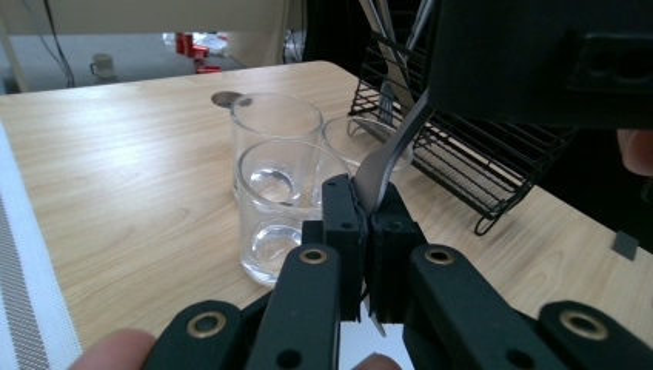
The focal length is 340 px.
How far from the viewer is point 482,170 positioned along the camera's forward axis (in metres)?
0.417

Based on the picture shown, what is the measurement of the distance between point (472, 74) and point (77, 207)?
11.96 inches

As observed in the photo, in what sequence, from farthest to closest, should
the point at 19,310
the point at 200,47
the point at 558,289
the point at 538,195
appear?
the point at 200,47 → the point at 538,195 → the point at 558,289 → the point at 19,310

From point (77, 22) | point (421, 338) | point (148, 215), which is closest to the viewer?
point (421, 338)

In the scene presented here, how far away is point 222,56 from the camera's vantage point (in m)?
2.251

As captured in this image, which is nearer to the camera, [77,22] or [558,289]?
[558,289]

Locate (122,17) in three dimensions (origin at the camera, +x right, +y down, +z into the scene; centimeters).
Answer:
(-81.4, -66.8, 132.7)

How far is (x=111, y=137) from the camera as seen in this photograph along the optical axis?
0.334m

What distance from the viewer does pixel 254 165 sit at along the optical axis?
8.91 inches

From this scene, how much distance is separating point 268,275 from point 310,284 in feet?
0.600

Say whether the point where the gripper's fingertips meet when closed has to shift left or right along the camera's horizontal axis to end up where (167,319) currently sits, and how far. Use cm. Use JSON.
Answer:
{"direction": "left", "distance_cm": 10.9}

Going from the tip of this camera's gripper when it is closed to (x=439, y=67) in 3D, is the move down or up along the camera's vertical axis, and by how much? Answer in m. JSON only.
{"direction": "up", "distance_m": 0.026}

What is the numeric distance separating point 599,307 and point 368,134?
0.251 metres

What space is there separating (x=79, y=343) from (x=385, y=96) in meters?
0.348

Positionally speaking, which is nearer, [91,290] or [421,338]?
[421,338]

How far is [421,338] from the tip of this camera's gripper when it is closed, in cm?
5.1

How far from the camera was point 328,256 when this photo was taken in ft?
0.232

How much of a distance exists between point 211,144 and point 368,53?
195mm

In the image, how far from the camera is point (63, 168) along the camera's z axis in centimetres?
28.8

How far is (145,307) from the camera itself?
0.211 meters

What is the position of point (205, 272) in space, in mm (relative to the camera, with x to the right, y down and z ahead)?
(-86, 63, 240)

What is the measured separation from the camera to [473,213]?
0.356 meters

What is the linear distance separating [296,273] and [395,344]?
0.180m

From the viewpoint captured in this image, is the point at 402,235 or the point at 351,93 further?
the point at 351,93

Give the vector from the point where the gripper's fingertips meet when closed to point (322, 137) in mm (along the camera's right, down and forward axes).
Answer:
(-12, -42, 135)

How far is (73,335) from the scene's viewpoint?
191 millimetres

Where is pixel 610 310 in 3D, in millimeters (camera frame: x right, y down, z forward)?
(247, 109, 288)
